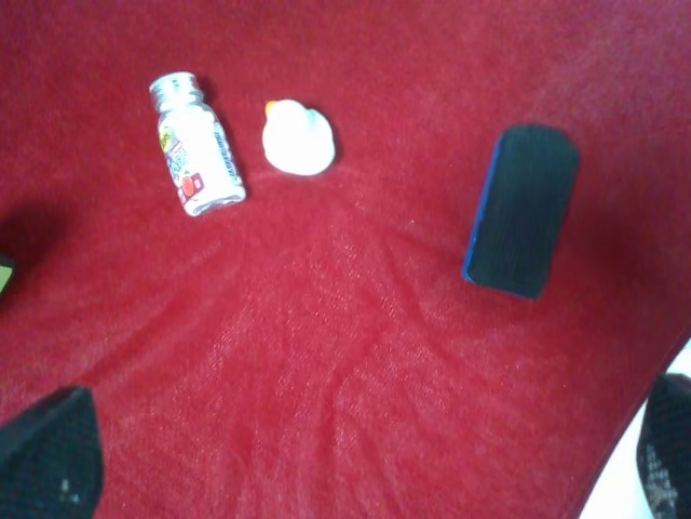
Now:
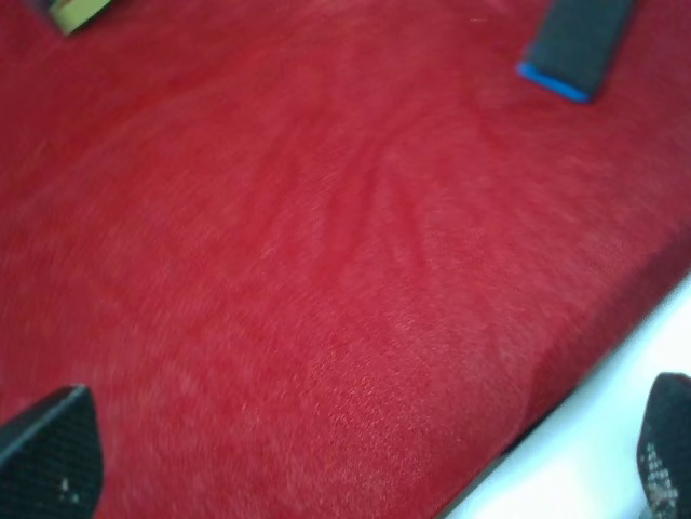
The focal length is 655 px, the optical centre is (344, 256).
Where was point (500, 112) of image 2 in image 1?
[446, 324]
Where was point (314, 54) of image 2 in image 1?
[240, 299]
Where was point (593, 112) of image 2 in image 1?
[538, 303]
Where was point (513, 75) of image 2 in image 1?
[454, 279]
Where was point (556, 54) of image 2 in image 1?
[494, 252]
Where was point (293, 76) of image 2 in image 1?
[222, 329]
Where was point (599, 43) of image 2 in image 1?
[536, 230]
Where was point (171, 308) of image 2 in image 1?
out of view
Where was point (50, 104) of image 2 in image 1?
out of view
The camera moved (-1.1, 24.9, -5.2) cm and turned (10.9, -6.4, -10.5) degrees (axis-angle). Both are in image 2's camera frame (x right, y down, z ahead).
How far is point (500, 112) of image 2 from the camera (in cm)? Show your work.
In image 1: (446, 324)
Lens distortion: small
With the camera's turn undone = (446, 324) rotated by (-10.9, 6.4, 10.5) degrees = (501, 483)
Parallax in y = 483 - 112 = 371 px
Pixels from centre = 483 - 256 = 227 px
Depth = (focal length * move down - pixels from centre * move ahead) / parallax = (655 * 24.9 - 227 * (-5.2)) / 371 = (16309.5 - (-1180.4)) / 371 = 17489.9 / 371 = 47.1 cm
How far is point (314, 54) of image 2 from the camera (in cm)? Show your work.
In image 1: (240, 299)
Lens distortion: small
With the camera's turn undone = (240, 299) rotated by (-10.9, 6.4, 10.5) degrees = (294, 412)
Parallax in y = 412 - 54 = 358 px
Pixels from centre = 412 - 256 = 156 px
Depth = (focal length * move down - pixels from centre * move ahead) / parallax = (655 * 24.9 - 156 * (-5.2)) / 358 = (16309.5 - (-811.2)) / 358 = 17120.7 / 358 = 47.8 cm
